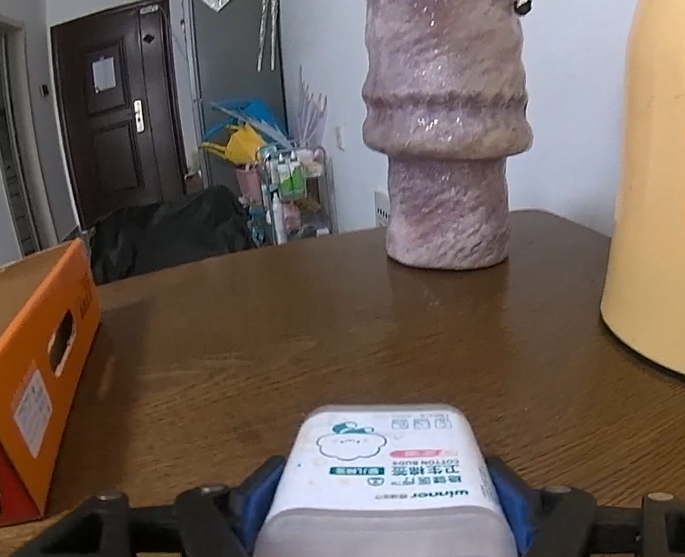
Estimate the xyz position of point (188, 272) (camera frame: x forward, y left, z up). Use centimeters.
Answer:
(44.3, 14.9, 0.9)

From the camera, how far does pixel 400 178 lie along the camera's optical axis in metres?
0.380

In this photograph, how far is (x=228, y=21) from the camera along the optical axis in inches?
99.26

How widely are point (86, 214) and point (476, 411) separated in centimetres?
485.8

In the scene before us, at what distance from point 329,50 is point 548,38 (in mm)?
1276

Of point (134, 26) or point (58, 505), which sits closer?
point (58, 505)

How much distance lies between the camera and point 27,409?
0.186 metres

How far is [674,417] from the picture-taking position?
0.190m

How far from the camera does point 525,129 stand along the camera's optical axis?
0.344 m

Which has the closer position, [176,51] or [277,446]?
[277,446]

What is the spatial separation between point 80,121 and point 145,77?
29.60 inches

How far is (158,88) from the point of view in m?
4.061

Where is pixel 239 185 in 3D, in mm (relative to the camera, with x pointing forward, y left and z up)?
(2766, 617, 569)

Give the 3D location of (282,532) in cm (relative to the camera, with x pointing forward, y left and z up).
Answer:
(8.6, 1.3, -5.1)

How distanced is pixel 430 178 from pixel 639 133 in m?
0.170

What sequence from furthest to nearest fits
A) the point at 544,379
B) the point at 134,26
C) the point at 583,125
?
1. the point at 134,26
2. the point at 583,125
3. the point at 544,379

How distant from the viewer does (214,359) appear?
28.8cm

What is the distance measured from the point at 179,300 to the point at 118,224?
1130 mm

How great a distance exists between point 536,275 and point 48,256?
40.4 centimetres

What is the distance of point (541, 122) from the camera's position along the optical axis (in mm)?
637

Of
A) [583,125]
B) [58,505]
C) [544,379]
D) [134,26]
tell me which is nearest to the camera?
[58,505]

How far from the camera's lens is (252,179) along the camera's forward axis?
2540mm

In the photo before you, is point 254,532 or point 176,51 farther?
point 176,51
